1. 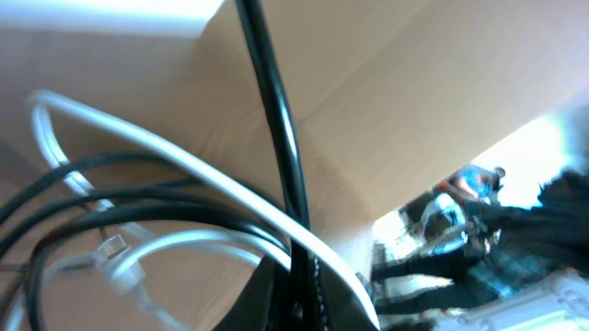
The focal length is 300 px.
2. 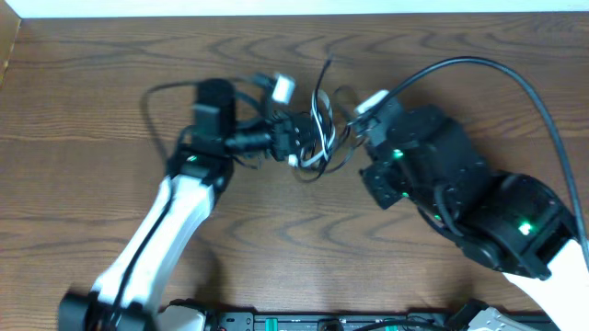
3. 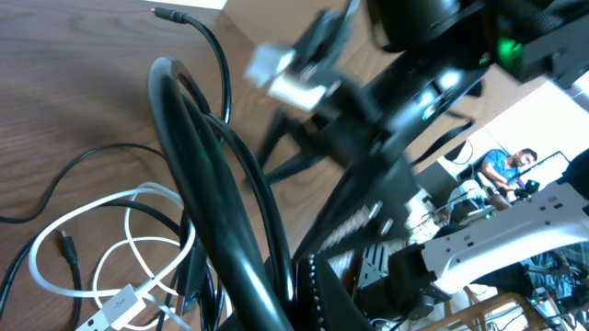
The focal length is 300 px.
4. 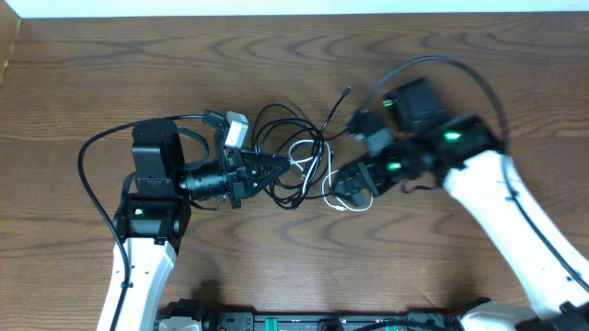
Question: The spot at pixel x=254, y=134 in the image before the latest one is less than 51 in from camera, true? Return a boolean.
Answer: True

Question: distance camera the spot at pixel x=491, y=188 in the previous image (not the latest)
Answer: The spot at pixel x=491, y=188 in the previous image (not the latest) sits about 123.7 in away.

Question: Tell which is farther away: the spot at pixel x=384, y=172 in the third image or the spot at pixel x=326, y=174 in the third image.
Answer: It would be the spot at pixel x=326, y=174 in the third image.

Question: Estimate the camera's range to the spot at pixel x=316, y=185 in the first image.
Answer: The spot at pixel x=316, y=185 in the first image sits about 30.7 in away.

